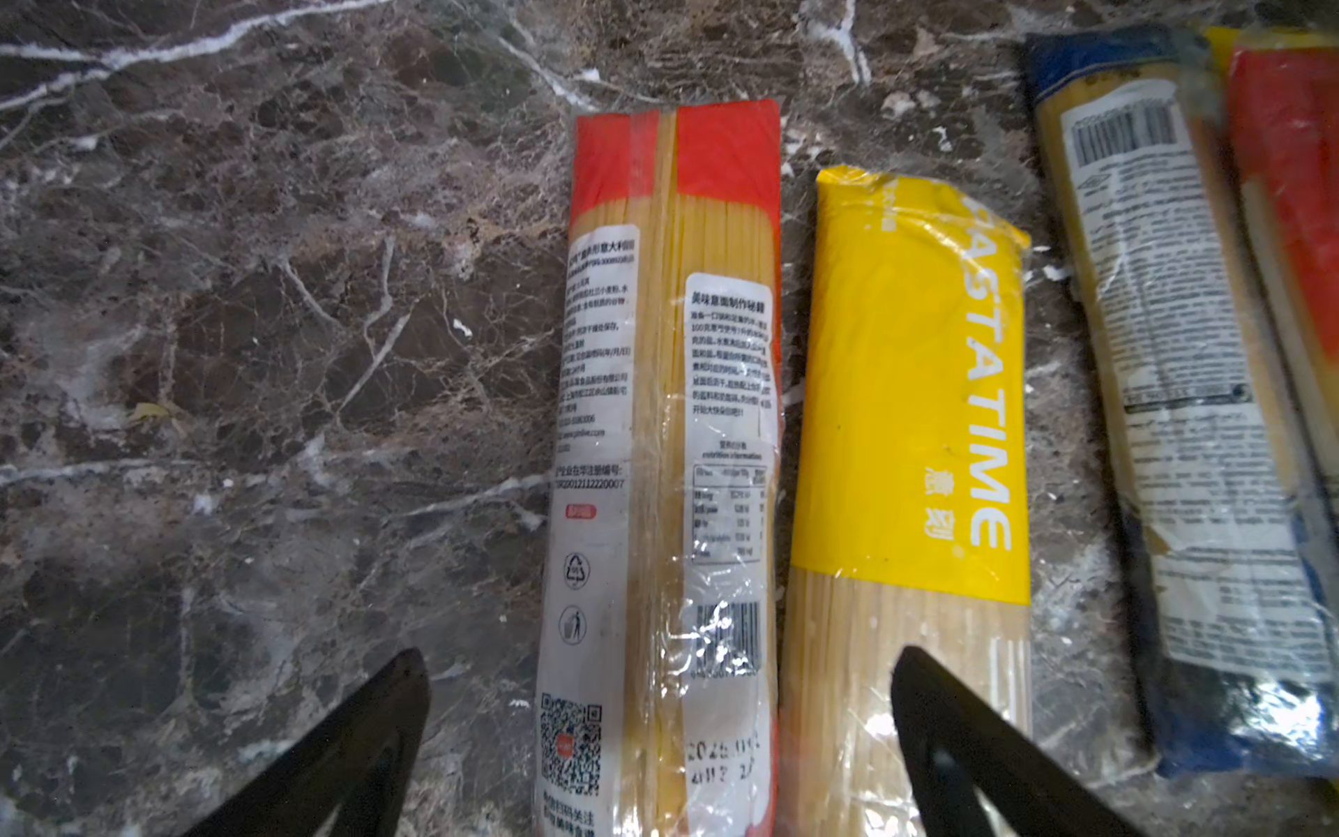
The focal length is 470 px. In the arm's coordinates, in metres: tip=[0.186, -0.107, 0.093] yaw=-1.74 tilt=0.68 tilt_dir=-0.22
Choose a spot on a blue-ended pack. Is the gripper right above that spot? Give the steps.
Blue-ended pack: pixel (1151, 268)
Spot straight below the gripper: (644, 617)
Gap right in the picture ≈ 0.194 m
Gap up in the picture ≈ 0.114 m
Picture right, in the arm's axes = (cos(yaw), sin(yaw)) = (cos(-1.74), sin(-1.74)) = (-0.168, -0.986)
Picture up, in the arm's axes = (-sin(yaw), cos(yaw)) = (0.986, -0.168)
Move = gap right · picture right + gap up · picture up = 0.194 · (-0.168, -0.986) + 0.114 · (0.986, -0.168) = (0.080, -0.210) m
Goal = tip + move = (0.186, -0.107) + (0.080, -0.210) = (0.266, -0.317) m
Distance to move = √(0.080² + (-0.210)²) = 0.225 m
Lined up (within 0.02 m)? 0.225 ≥ 0.02, so no
